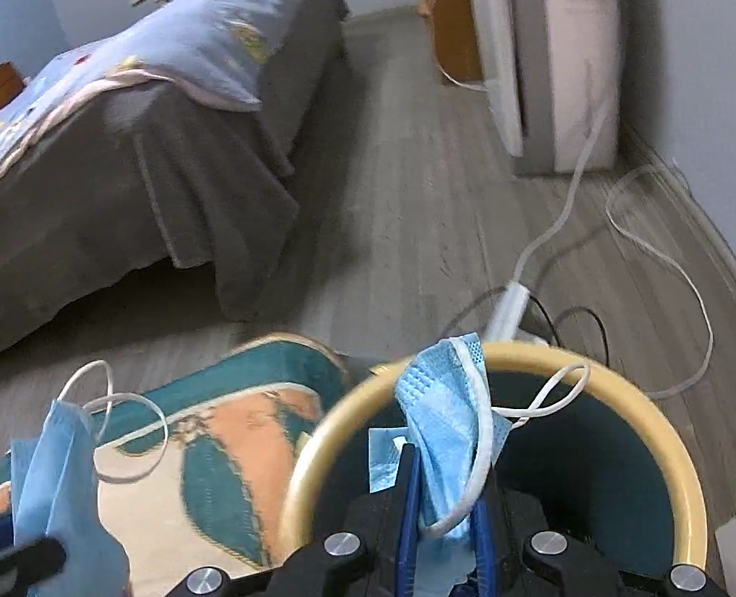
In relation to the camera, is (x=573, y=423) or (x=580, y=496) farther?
(x=580, y=496)

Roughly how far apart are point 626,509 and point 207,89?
0.788m

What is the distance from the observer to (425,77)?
1484 millimetres

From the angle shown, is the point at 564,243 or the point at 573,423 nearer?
the point at 573,423

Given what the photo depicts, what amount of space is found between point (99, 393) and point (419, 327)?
2.306 ft

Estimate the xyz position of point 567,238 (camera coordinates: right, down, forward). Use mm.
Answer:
(344, -113, 723)

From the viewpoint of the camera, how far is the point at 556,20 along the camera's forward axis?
0.629 m

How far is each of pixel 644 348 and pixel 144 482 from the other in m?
0.633

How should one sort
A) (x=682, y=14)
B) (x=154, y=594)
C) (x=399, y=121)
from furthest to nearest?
(x=399, y=121) > (x=682, y=14) > (x=154, y=594)

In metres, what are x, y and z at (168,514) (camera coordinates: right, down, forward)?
(-0.177, 0.173, 0.319)

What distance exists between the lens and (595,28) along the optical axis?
2.047 feet

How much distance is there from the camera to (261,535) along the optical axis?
0.914 feet

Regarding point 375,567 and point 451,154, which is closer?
point 375,567

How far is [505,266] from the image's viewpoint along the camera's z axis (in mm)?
718

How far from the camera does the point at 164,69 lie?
1.985ft

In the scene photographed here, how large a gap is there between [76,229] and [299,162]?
650 mm

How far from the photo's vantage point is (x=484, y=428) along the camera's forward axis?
0.102 m

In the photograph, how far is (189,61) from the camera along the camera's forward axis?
62.8 cm

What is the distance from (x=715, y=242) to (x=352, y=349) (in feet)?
1.998

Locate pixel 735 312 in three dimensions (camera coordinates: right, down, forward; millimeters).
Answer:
(534, 4, 491)

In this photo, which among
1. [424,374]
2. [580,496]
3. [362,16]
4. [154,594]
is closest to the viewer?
[424,374]

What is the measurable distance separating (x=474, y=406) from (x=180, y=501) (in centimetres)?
31.6

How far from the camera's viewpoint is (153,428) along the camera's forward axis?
38.0 centimetres
